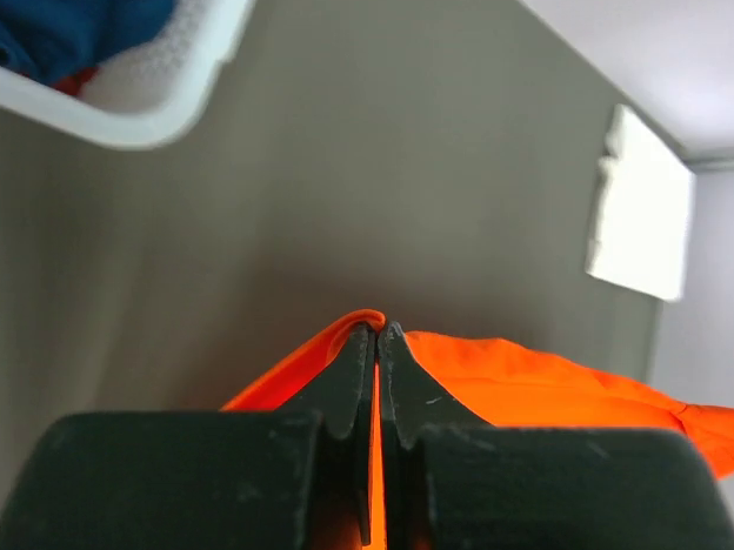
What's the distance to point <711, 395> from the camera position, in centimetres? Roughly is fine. Around 74 cm.
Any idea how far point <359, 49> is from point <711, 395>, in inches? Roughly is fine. Around 31 in.
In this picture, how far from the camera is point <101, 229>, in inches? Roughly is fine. Around 11 in.
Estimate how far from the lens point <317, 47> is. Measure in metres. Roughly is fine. Around 0.37 m.
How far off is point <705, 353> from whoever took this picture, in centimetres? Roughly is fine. Around 76 cm.
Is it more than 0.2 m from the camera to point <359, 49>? Yes.
